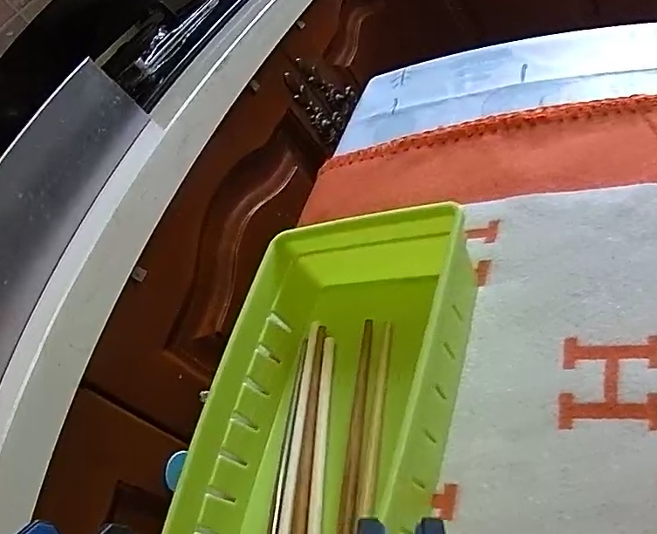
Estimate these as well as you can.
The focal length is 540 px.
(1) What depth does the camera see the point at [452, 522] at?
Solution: 19.9 centimetres
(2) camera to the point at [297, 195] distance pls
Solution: 57.6 centimetres
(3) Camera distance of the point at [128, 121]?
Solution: 44.9 centimetres
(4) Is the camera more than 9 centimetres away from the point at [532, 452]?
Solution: yes
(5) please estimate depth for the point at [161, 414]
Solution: 39.9 centimetres
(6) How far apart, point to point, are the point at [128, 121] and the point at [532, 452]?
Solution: 42.1 centimetres
